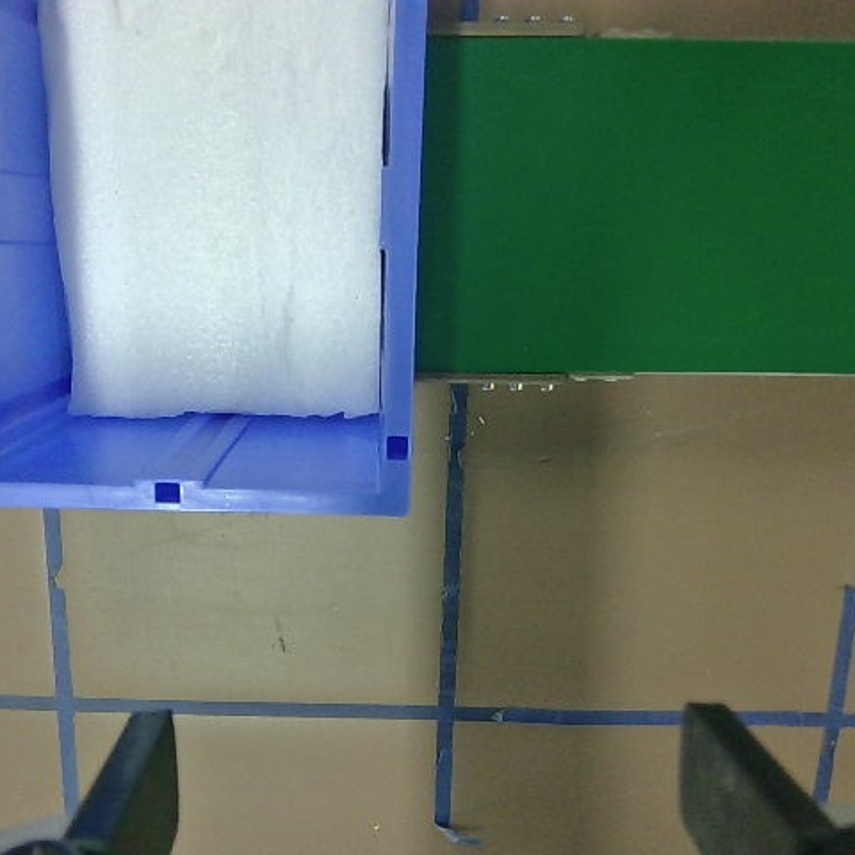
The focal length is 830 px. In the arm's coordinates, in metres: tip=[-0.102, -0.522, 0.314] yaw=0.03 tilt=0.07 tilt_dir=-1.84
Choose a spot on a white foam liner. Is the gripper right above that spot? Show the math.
White foam liner: at (221, 198)
Where the gripper would land: (399, 489)
Gap right in the picture ≈ -0.086 m
Gap up in the picture ≈ 0.128 m
Picture right, in the arm's axes = (cos(yaw), sin(yaw)) = (cos(0.03), sin(0.03)) = (1.000, 0.030)
Picture up, in the arm's axes = (-sin(yaw), cos(yaw)) = (-0.030, 1.000)
Move = gap right · picture right + gap up · picture up = -0.086 · (1.000, 0.030) + 0.128 · (-0.030, 1.000) = (-0.090, 0.125) m
Goal = tip + move = (-0.102, -0.522) + (-0.090, 0.125) = (-0.192, -0.397) m
Length of the move = √((-0.090)² + 0.125²) = 0.154 m
Lined up (within 0.02 m)? 0.154 ≥ 0.02, so no
